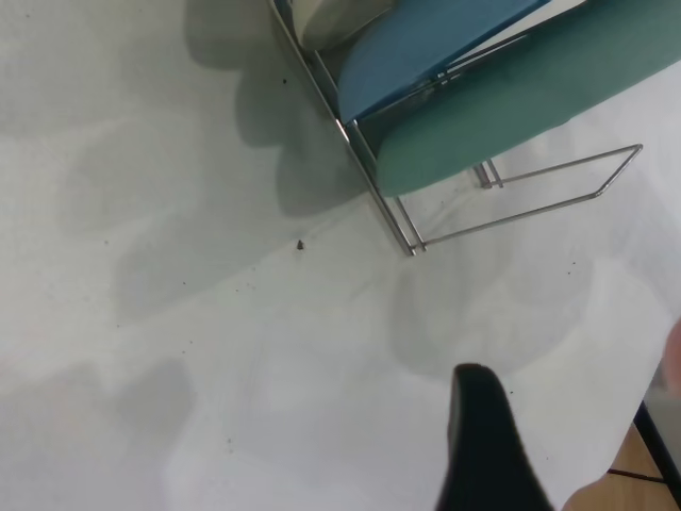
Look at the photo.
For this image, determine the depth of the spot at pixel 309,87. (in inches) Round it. 13
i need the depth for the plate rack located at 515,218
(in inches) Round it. 16
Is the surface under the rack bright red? No, it's whitish
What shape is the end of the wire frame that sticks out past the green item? An open loop with angled corners
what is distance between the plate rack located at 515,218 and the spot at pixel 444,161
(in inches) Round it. 8
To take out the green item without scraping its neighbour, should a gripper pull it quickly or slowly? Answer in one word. Slowly
